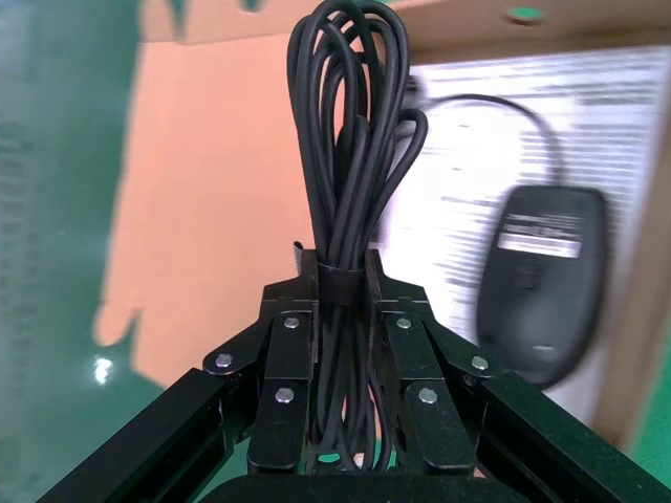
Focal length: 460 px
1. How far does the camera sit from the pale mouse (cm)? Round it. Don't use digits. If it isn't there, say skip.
skip
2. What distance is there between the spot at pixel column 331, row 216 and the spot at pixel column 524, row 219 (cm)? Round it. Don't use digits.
thirteen centimetres
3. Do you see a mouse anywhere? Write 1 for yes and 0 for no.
1
